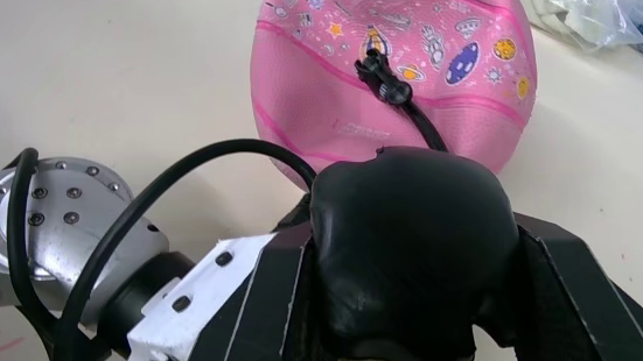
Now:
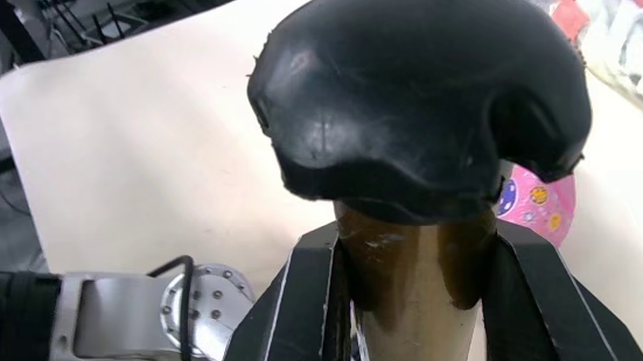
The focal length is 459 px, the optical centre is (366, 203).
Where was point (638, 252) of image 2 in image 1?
[587, 170]
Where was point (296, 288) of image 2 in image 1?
on the gripper
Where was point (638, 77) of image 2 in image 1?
[565, 12]
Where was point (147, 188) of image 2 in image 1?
[2, 120]
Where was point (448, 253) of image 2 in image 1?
on the gripper
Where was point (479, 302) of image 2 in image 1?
on the gripper
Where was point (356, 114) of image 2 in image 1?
moved
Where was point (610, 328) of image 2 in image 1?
on the gripper
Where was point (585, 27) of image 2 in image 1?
out of view
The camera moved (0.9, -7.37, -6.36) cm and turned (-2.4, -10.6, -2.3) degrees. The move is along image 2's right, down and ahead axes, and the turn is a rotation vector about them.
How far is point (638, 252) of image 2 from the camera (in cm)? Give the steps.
In image 1: (587, 170)
Lens distortion: small
Without the rotation = (587, 170) rotated by (2.4, 10.6, 2.3) degrees = (706, 157)
Disparity in y = 157 − 252 = -95 px
Pixels from centre = 157 − 203 = -46 px
Depth = (focal length × move down − pixels from centre × move ahead) / disparity = (459 × (-7.37) − (-46) × (-6.36)) / (-95) = (-3382.83 − 292.56) / (-95) = -3675.39 / (-95) = 38.7 cm
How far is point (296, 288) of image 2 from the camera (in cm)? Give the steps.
In image 1: it moves with the camera, so can't triangulate
Depth ≈ 6.8 cm
